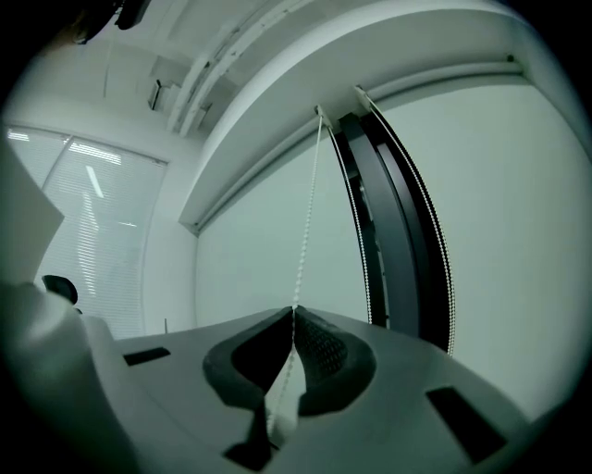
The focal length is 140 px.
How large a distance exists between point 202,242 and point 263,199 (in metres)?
0.831

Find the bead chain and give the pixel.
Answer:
(309,212)

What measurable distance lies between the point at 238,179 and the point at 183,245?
846mm

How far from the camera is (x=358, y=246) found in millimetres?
282

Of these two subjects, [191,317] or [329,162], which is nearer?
[329,162]

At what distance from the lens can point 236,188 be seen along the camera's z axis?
67.8cm

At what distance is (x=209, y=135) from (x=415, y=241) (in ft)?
6.335

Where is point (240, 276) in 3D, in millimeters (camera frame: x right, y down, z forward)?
(-233, 158, 560)

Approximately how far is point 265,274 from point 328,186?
34.0 cm

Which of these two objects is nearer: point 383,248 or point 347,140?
point 383,248

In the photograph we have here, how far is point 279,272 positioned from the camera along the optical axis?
41.5cm

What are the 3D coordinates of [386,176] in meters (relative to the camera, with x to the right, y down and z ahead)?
(0.225, -0.155, 0.290)

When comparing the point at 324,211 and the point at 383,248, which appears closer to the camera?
the point at 383,248

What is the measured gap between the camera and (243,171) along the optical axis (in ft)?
2.010

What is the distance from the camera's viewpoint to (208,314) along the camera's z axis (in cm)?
76.8

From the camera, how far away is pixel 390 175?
31.2 cm

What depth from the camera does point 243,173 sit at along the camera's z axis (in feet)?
2.037

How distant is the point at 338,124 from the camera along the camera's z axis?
0.419 metres
